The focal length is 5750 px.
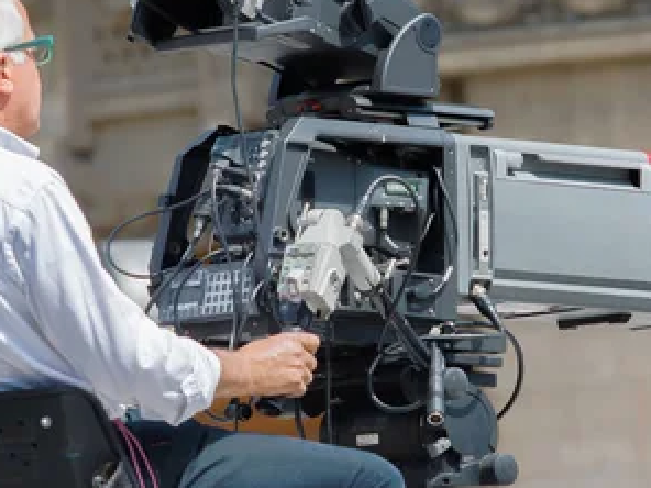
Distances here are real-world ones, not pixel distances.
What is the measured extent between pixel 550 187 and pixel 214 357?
138cm

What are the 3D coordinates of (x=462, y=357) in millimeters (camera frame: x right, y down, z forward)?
(250, 206, 10451)

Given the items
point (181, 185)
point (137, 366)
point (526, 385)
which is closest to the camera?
point (137, 366)

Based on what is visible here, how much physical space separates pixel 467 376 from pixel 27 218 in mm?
1733

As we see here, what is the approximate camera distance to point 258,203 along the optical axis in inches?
391

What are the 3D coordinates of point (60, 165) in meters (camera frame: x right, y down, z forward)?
(-1.16, -0.34, 25.07)

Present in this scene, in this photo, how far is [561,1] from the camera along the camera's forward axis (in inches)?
898

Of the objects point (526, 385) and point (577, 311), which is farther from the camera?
point (526, 385)

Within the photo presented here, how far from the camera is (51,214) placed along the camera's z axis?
8.96m

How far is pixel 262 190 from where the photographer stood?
32.5ft

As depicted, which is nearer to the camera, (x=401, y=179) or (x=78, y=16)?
(x=401, y=179)

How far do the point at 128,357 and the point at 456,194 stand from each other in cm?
143

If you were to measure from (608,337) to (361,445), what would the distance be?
12190 millimetres

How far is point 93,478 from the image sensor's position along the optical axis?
8998mm

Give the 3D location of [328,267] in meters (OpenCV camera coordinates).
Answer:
(0.01, 0.04, 9.53)

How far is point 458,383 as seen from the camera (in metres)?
10.3

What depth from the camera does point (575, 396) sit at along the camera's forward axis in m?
22.7

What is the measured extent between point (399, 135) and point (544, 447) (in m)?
12.6

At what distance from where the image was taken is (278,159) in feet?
32.1

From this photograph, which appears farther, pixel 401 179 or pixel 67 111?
pixel 67 111

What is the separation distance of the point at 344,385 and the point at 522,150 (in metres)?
0.59

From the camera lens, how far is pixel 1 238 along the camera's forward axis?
896cm

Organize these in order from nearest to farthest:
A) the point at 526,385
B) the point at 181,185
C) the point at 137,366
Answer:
the point at 137,366
the point at 181,185
the point at 526,385
